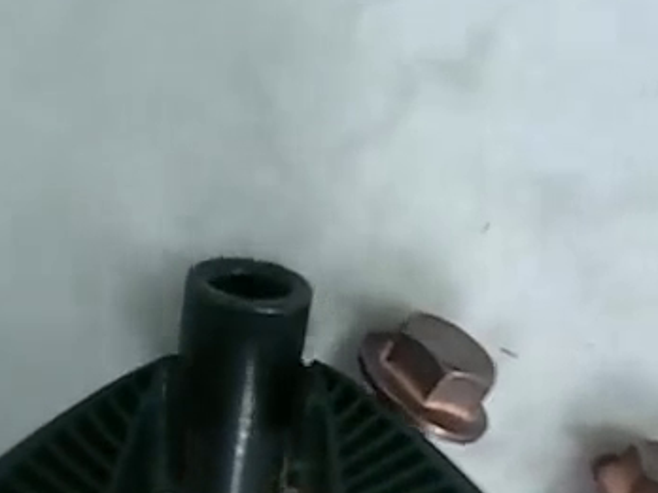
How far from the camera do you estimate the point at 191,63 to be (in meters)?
0.108

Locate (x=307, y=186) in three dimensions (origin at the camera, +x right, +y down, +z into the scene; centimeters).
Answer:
(-0.3, -0.8, 11.5)

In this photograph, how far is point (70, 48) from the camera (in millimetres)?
106

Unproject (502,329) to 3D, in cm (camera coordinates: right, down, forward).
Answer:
(2.4, 1.2, 12.5)

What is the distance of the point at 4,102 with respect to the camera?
108mm

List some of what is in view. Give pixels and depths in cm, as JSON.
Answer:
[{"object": "sleeve", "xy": [246, 331], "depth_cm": 11.1}]

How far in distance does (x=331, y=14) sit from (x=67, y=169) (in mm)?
40

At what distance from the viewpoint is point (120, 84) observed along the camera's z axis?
0.108m

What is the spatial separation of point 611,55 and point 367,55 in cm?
3.0

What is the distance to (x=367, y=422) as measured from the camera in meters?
0.113

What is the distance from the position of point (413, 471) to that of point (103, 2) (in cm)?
6.9

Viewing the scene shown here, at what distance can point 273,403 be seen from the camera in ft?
0.382

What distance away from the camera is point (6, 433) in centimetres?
12.8

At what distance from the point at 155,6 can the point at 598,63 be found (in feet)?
0.183

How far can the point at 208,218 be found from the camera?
116 millimetres
